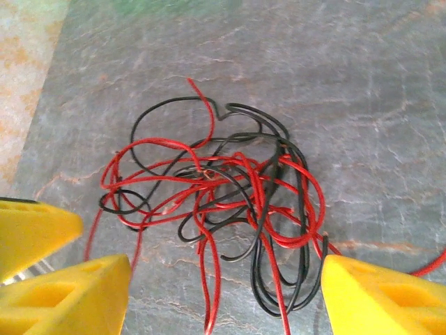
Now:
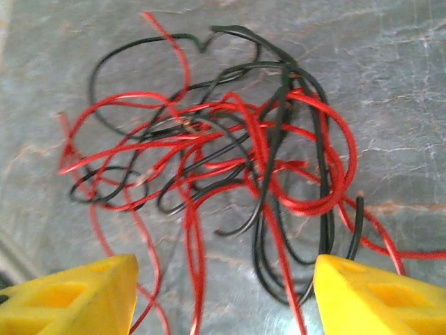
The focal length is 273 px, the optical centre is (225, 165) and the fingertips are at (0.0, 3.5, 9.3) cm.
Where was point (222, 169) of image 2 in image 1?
[229, 208]
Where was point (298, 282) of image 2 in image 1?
[286, 298]
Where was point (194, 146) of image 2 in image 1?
[207, 188]
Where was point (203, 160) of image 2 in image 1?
[215, 201]
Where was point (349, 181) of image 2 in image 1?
[320, 225]
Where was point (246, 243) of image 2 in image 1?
[246, 267]
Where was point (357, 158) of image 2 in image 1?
[328, 206]
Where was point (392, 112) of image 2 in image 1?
[354, 174]
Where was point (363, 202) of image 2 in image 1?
[331, 240]
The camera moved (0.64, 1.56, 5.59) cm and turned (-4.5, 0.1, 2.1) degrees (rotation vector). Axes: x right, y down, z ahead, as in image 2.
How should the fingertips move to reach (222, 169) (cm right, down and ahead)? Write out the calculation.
In image 1: (229, 208)
Lens distortion: small
Corrected for the turn = (229, 208) rotated by (4.5, -0.1, -2.1) degrees = (230, 186)
Shift in y = 186 - 169 = 17 px
Pixels from centre = 186 - 165 = 21 px
Depth = (focal length · move down - pixels from centre · move ahead) / shift = (273 · 1.56 - 21 · 5.59) / 17 = (425.88 - 117.39) / 17 = 308.49 / 17 = 18.1 cm
Right of the camera = (x - centre x) · depth / focal length = (222 - 225) · 18.1 / 273 = -0.2 cm
Down from the camera = (y - centre y) · depth / focal length = (169 - 165) · 18.1 / 273 = 0.3 cm
From the fingertips = (right, down, depth) - fingertips = (-0.2, 0.3, 18.1) - (0.0, 3.5, 9.3) = (-0.2, -3.2, 8.8) cm
If I closed now, would that point be between the fingertips? no
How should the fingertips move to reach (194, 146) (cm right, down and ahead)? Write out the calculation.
In image 1: (207, 188)
Lens distortion: small
Corrected for the turn = (207, 188) rotated by (4.5, -0.1, -2.1) degrees = (207, 167)
Shift in y = 167 - 146 = 21 px
Pixels from centre = 167 - 165 = 2 px
Depth = (focal length · move down - pixels from centre · move ahead) / shift = (273 · 1.56 - 2 · 5.59) / 21 = (425.88 - 11.18) / 21 = 414.7 / 21 = 19.7 cm
Right of the camera = (x - centre x) · depth / focal length = (194 - 225) · 19.7 / 273 = -2.2 cm
Down from the camera = (y - centre y) · depth / focal length = (146 - 165) · 19.7 / 273 = -1.4 cm
From the fingertips = (right, down, depth) - fingertips = (-2.2, -1.4, 19.7) - (0.0, 3.5, 9.3) = (-2.2, -4.9, 10.4) cm
If I closed now, would that point be between the fingertips? no
